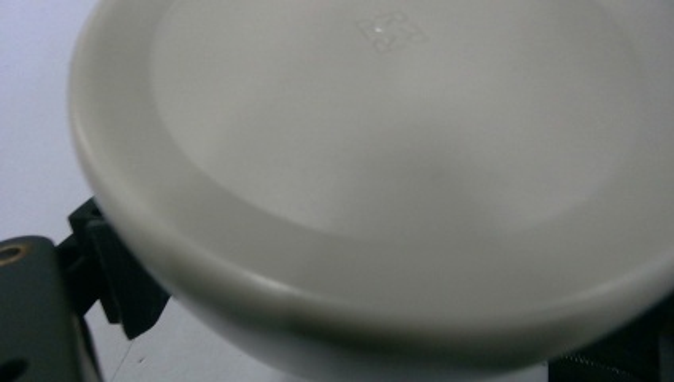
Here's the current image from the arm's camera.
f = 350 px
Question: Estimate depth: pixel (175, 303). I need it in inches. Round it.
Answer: Maybe 7 inches.

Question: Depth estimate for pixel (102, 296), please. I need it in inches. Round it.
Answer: Roughly 3 inches.

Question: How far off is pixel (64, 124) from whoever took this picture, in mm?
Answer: The depth is 236 millimeters.

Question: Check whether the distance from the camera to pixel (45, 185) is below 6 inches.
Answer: nope

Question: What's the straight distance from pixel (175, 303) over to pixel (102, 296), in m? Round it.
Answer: roughly 0.11 meters

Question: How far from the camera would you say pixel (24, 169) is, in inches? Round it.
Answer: About 9 inches.

